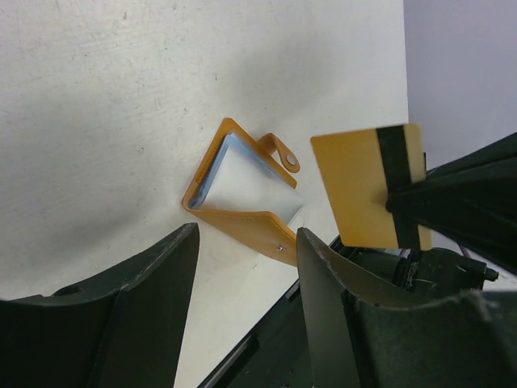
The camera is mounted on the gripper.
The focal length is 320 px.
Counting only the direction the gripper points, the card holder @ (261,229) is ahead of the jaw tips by 2.9 centimeters.
